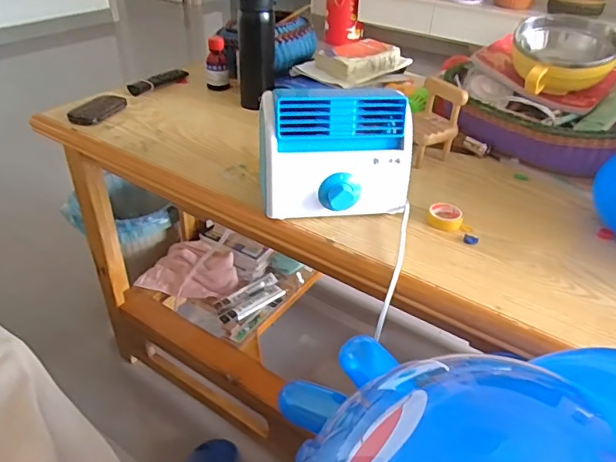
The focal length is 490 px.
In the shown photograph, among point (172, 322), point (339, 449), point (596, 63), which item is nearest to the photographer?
point (339, 449)

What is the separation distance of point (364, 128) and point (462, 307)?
0.806ft

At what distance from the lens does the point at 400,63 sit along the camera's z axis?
3.324ft

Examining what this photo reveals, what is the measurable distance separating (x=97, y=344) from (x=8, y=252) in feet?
1.296

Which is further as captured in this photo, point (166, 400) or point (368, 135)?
point (166, 400)

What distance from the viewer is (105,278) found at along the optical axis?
1083mm

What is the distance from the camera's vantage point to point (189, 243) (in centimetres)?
122.1

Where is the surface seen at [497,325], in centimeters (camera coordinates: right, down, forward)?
(19.9, 9.9, 51.7)

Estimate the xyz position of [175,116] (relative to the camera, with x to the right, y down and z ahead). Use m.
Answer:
(-0.252, -0.217, 0.941)

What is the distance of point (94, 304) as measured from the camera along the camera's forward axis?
143.6 centimetres

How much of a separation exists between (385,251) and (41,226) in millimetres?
1278

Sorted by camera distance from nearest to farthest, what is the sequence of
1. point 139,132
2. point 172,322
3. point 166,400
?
point 139,132 → point 172,322 → point 166,400

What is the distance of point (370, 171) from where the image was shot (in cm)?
63.1

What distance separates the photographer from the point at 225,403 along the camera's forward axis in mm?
1077

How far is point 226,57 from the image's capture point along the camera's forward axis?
3.330 ft

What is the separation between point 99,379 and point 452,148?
3.638 feet

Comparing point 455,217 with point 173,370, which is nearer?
point 455,217

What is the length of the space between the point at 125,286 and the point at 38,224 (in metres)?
0.577

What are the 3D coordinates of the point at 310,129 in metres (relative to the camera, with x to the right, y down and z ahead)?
(0.003, -0.123, 0.602)

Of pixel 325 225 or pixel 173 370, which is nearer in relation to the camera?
pixel 325 225

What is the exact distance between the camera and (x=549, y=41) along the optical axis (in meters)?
0.807

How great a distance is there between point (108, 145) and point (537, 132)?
0.674 meters

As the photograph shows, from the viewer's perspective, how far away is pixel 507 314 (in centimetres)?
51.5
